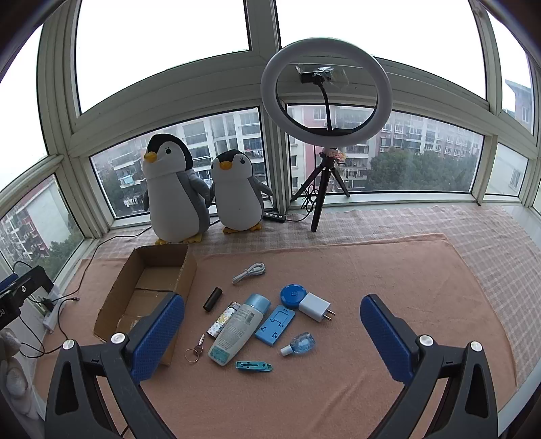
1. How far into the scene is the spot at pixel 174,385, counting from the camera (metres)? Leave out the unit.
0.223
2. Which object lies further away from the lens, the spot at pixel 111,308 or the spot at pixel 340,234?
spot at pixel 340,234
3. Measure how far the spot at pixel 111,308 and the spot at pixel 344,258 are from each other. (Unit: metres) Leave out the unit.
0.481
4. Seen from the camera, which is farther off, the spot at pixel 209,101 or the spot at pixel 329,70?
spot at pixel 209,101
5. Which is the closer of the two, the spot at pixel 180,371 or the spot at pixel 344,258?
spot at pixel 180,371
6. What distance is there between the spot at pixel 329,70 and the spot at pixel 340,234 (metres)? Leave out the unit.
0.367
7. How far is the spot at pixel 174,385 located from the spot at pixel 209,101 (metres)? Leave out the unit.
0.533
